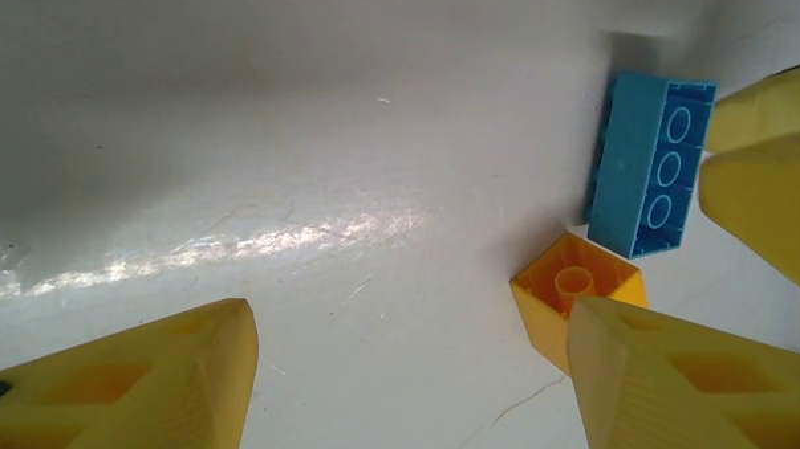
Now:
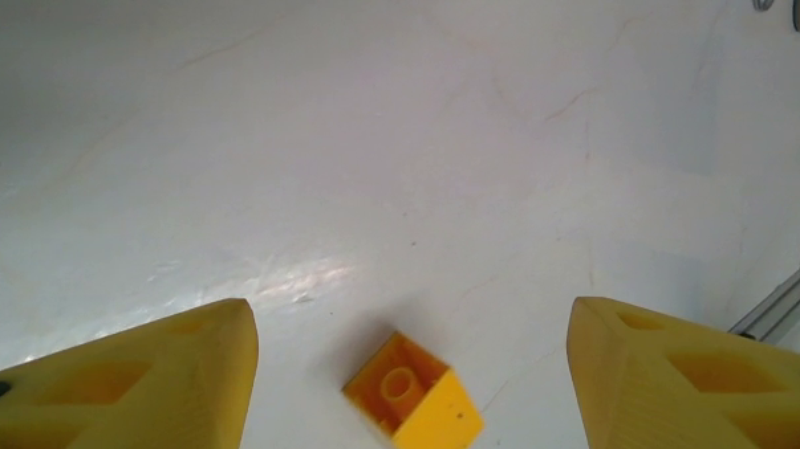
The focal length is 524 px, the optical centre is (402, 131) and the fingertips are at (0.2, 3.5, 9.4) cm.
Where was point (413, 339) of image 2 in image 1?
[588, 240]
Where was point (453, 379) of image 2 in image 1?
[639, 281]
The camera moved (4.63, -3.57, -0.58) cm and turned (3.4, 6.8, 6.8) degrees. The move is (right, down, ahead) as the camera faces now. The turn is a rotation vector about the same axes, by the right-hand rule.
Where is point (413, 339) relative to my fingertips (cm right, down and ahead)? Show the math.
Same point in image 1: (588, 240)
Lens distortion: small
Corrected for the turn = (588, 240) rotated by (-3.4, -6.8, -6.8) degrees = (535, 250)
Parallax in x = 535 - 413 = 122 px
Pixels from centre = 535 - 402 = 133 px
Depth = (focal length · move right - pixels from centre · move ahead) / parallax = (524 · 4.63 - 133 · (-0.58)) / 122 = (2426.12 - (-77.14)) / 122 = 2503.26 / 122 = 20.5 cm
Right of the camera = (x - centre x) · depth / focal length = (413 - 402) · 20.5 / 524 = 0.4 cm
Down from the camera = (y - centre y) · depth / focal length = (339 - 131) · 20.5 / 524 = 8.1 cm
From the fingertips = (right, down, depth) - fingertips = (0.4, 8.1, 20.5) - (0.2, 3.5, 9.4) = (0.2, 4.6, 11.1) cm
Between the fingers? no
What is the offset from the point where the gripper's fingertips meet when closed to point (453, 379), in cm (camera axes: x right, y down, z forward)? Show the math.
Same point in image 1: (639, 281)
Lens distortion: small
Corrected for the turn = (639, 281) rotated by (-3.4, -6.8, -6.8) degrees = (588, 282)
Parallax in x = 588 - 453 = 135 px
Pixels from centre = 588 - 402 = 186 px
Depth = (focal length · move right - pixels from centre · move ahead) / parallax = (524 · 4.63 - 186 · (-0.58)) / 135 = (2426.12 - (-107.88)) / 135 = 2534 / 135 = 18.8 cm
Right of the camera = (x - centre x) · depth / focal length = (453 - 402) · 18.8 / 524 = 1.8 cm
Down from the camera = (y - centre y) · depth / focal length = (379 - 131) · 18.8 / 524 = 8.9 cm
From the fingertips = (right, down, depth) - fingertips = (1.8, 8.9, 18.8) - (0.2, 3.5, 9.4) = (1.6, 5.4, 9.4) cm
Between the fingers? no
